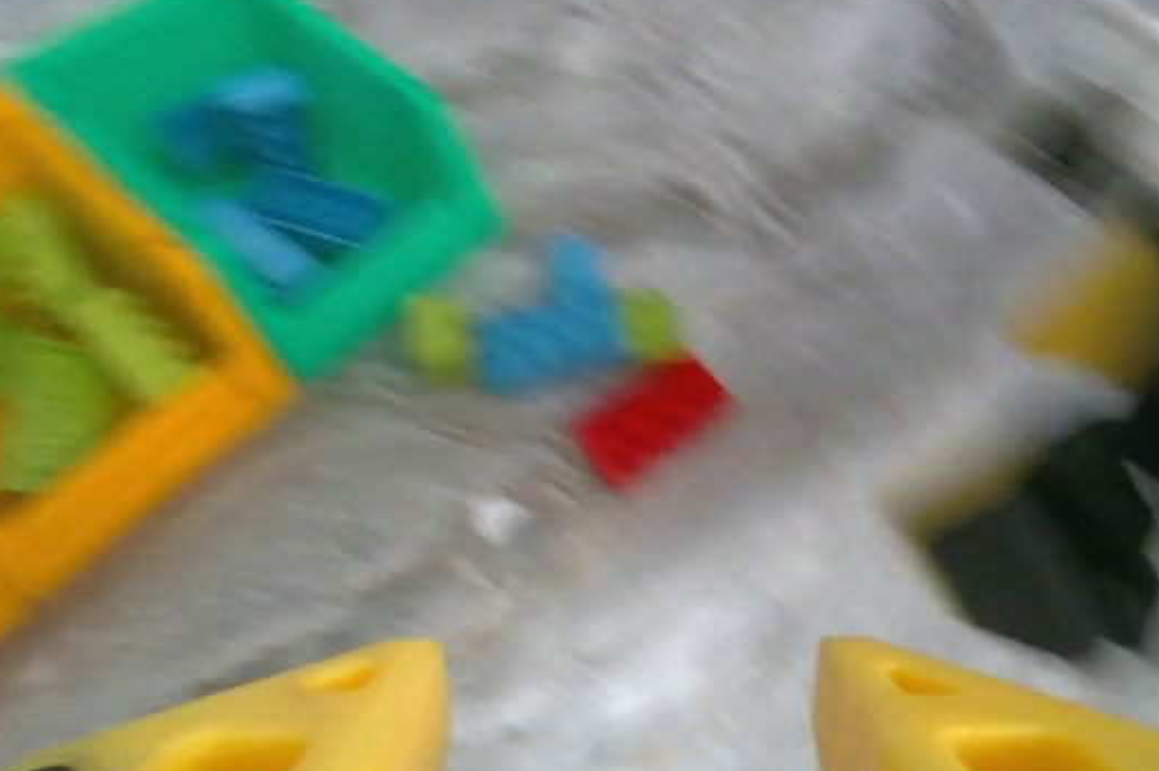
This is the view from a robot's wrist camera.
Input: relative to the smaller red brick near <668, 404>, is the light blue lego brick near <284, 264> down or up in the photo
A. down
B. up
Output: B
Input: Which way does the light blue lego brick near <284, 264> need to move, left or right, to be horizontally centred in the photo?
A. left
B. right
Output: B
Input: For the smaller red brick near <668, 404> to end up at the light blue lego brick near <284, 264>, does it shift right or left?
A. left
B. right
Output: A
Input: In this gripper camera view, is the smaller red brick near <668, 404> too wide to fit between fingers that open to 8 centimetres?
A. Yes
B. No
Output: B
